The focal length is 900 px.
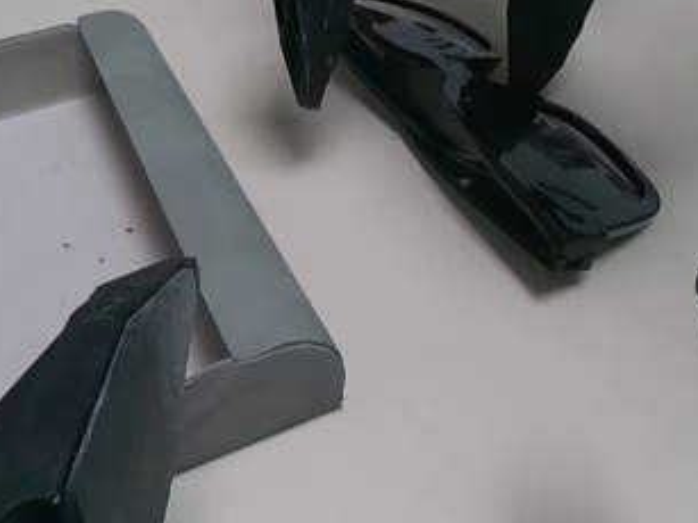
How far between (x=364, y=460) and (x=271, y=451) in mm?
20

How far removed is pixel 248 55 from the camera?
0.993ft

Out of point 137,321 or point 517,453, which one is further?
point 517,453

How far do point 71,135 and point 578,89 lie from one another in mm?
155

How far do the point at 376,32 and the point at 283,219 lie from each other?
0.07 meters

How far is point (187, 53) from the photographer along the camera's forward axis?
306 mm

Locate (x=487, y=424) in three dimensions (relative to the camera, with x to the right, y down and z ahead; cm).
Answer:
(2.9, 3.4, 18.6)

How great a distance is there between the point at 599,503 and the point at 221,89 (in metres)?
0.18

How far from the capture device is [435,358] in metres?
0.20

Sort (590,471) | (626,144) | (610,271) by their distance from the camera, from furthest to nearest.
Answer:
(626,144), (610,271), (590,471)

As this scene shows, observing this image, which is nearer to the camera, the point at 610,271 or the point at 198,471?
the point at 198,471

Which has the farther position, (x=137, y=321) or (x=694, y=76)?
(x=694, y=76)

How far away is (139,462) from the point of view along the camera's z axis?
0.330ft

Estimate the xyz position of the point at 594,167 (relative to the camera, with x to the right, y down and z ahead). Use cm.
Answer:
(6.5, -2.5, 23.2)

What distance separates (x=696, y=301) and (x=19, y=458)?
165 millimetres

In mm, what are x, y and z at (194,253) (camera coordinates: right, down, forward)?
(-33, -2, 196)

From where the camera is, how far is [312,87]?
0.23 metres

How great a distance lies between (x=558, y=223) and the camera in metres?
0.21

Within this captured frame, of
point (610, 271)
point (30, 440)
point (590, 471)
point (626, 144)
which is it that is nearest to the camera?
point (30, 440)

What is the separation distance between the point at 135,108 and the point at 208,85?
0.183 ft

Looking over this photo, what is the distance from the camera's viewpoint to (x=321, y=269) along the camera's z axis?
0.736 feet

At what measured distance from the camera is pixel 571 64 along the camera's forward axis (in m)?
0.28

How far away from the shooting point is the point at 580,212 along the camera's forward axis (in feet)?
0.70
